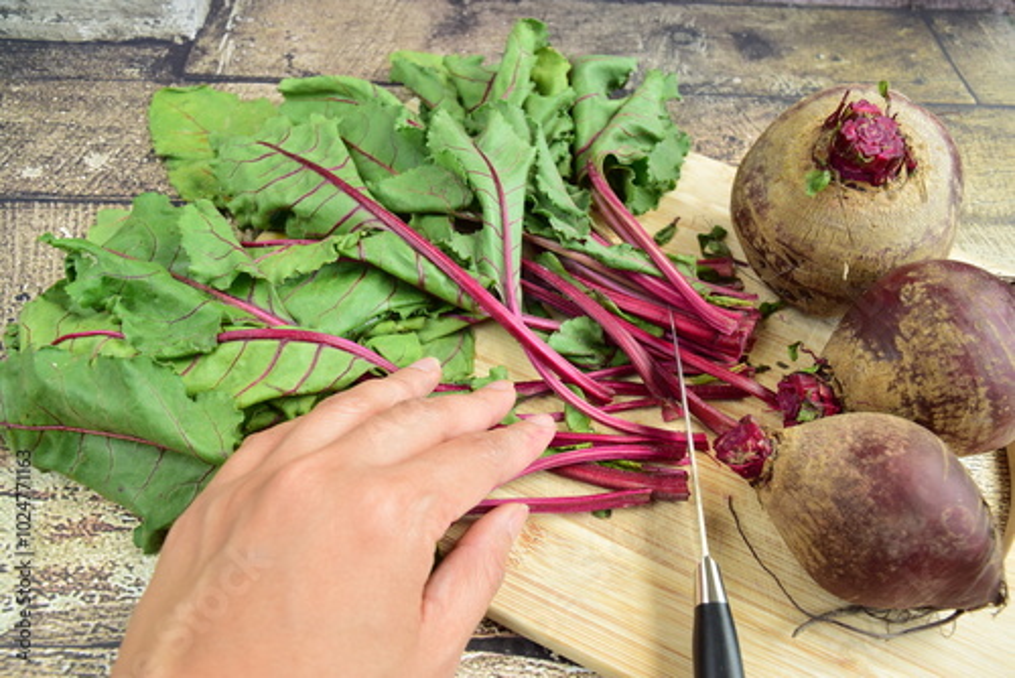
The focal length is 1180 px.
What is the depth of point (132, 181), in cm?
55.9
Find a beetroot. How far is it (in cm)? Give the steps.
Location: (875, 510)
Edge pixels: (731, 431), (1003, 583)
Apparent size = √((1003 - 731)² + (583 - 431)²) = 312 px
True size ≈ 10.5 cm
Depth = focal length × true size / apparent size = 1180 × 10.5 / 312 = 39.7 cm
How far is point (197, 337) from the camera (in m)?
0.441
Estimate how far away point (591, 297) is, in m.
0.494
